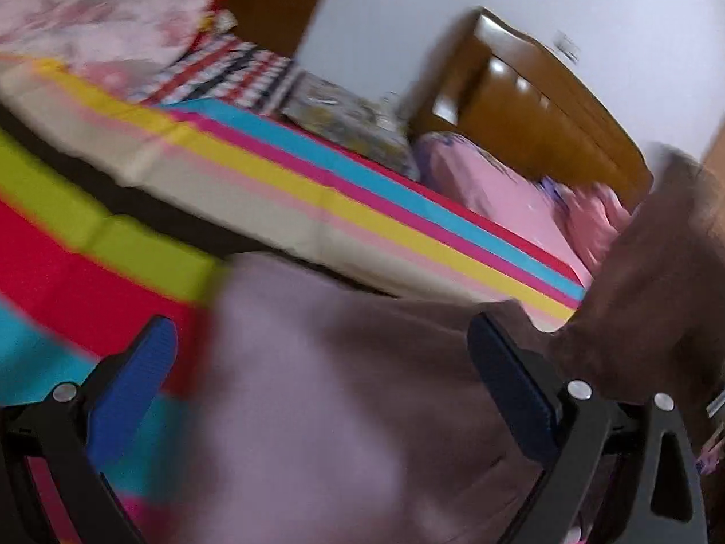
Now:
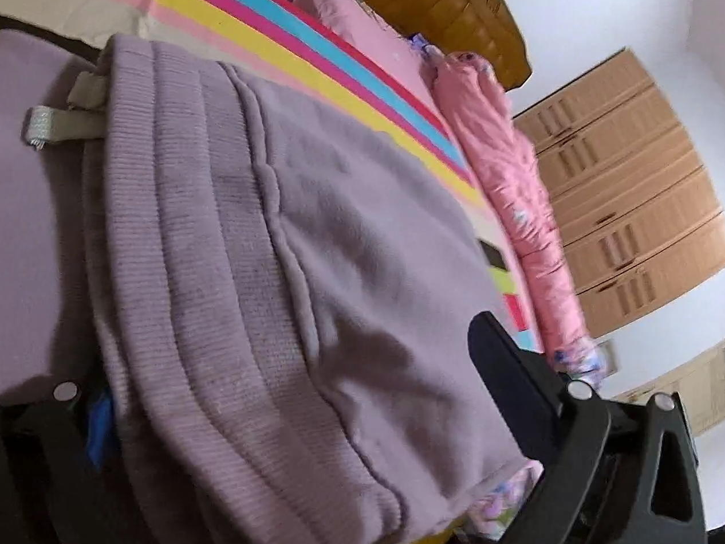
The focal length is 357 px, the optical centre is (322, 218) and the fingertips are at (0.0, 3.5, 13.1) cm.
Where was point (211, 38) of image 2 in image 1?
[383, 244]
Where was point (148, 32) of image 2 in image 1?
[333, 240]
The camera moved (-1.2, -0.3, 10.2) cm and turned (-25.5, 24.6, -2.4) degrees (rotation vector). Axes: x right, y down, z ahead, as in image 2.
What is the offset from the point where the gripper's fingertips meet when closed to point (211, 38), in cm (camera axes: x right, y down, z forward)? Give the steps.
Match in image 1: (383, 244)
Lens distortion: too large to triangulate
Depth by eye ≈ 24.6 cm
Right of the camera ≈ -8.7 cm
Down from the camera ≈ -14.2 cm
From the fingertips = (right, down, depth) − fingertips = (-8.7, -14.2, 24.6) − (0.0, 3.5, 13.1) = (-8.7, -17.7, 11.5) cm
Is that point where the fingertips would close? no
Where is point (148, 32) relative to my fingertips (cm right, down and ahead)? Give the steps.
Match in image 1: (333, 240)
Lens distortion: too large to triangulate
Depth by eye ≈ 19.6 cm
Right of the camera ≈ -11.8 cm
Down from the camera ≈ -12.6 cm
From the fingertips = (right, down, depth) − fingertips = (-11.8, -12.6, 19.6) − (0.0, 3.5, 13.1) = (-11.8, -16.1, 6.5) cm
Is that point where the fingertips would close? no
